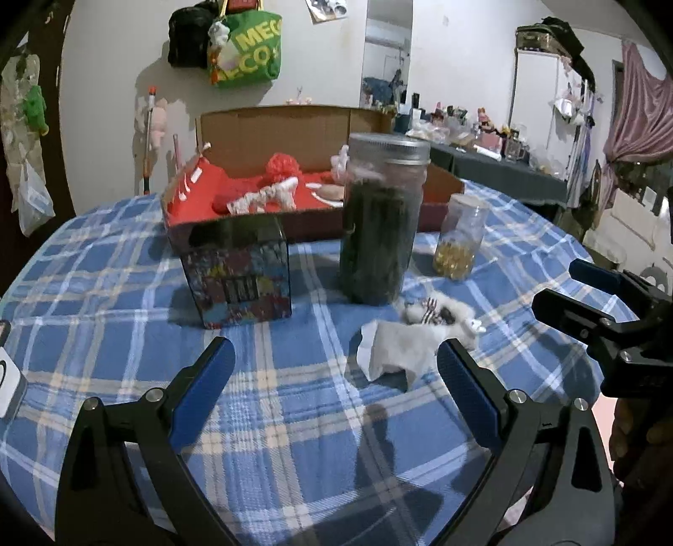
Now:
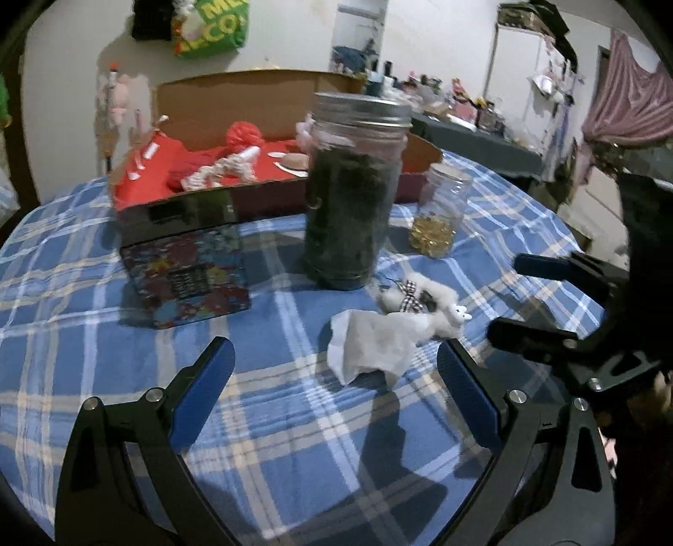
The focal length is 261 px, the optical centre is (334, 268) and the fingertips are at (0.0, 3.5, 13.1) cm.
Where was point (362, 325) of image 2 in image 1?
[388, 332]
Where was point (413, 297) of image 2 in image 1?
[433, 311]
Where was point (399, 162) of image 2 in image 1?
[421, 194]
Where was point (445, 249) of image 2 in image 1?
[465, 272]
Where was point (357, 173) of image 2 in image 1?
[385, 204]
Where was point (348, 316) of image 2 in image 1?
[376, 325]
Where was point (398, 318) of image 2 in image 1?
[419, 328]
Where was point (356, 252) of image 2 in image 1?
[384, 274]
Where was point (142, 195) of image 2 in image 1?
[190, 214]
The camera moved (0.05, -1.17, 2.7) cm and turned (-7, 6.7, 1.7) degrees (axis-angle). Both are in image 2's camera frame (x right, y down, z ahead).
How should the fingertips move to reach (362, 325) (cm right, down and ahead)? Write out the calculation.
In image 1: (388, 332)
Lens distortion: small
Without the rotation = (388, 332) rotated by (7, -6.7, -1.7) degrees = (357, 297)
Disparity in y = 297 - 325 = -28 px
Pixels from centre = 297 - 268 = 29 px
Depth = (focal length · move down - pixels from centre · move ahead) / disparity = (261 · (-1.17) - 29 · 2.7) / (-28) = (-305.37 - 78.3) / (-28) = -383.67 / (-28) = 13.7 cm
Right of the camera = (x - centre x) · depth / focal length = (362 - 334) · 13.7 / 261 = 1.5 cm
Down from the camera = (y - centre y) · depth / focal length = (325 - 268) · 13.7 / 261 = 3.0 cm
From the fingertips = (right, down, depth) - fingertips = (1.5, 3.0, 13.7) - (0.0, 3.5, 13.1) = (1.5, -0.5, 0.6) cm
Between the fingers? maybe
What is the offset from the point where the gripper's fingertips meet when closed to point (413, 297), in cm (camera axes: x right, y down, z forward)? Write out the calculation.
In image 1: (433, 311)
Lens distortion: too large to triangulate
Depth ≈ 17.1 cm
Right of the camera ≈ 5.4 cm
Down from the camera ≈ 2.0 cm
From the fingertips = (right, down, depth) - fingertips = (5.4, 2.0, 17.1) - (0.0, 3.5, 13.1) = (5.4, -1.5, 4.0) cm
Between the fingers? no
